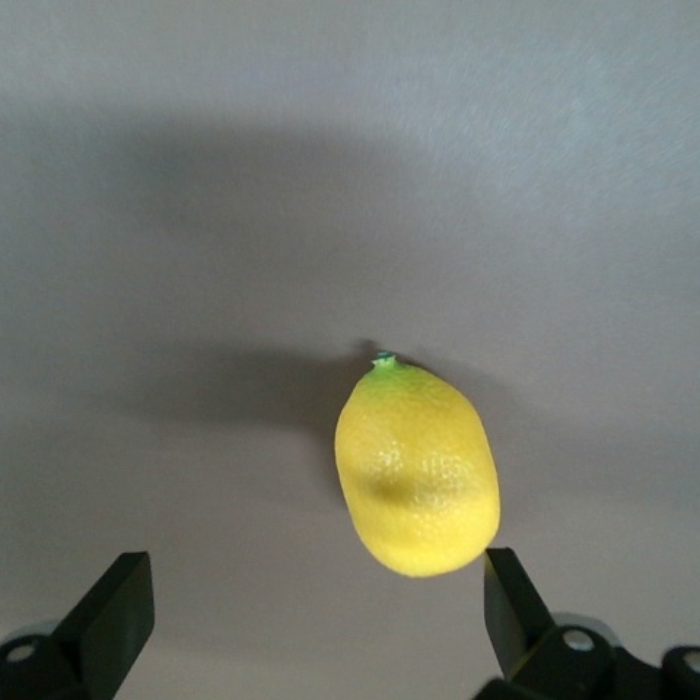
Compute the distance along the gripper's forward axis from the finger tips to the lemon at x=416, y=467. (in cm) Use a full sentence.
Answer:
Along the tool axis, the lemon at x=416, y=467 sits beyond the tool tip by 3.3 cm.
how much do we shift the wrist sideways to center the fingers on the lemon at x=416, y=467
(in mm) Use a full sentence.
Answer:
The off-center distance of the lemon at x=416, y=467 from the gripper centerline is 32 mm to the right.
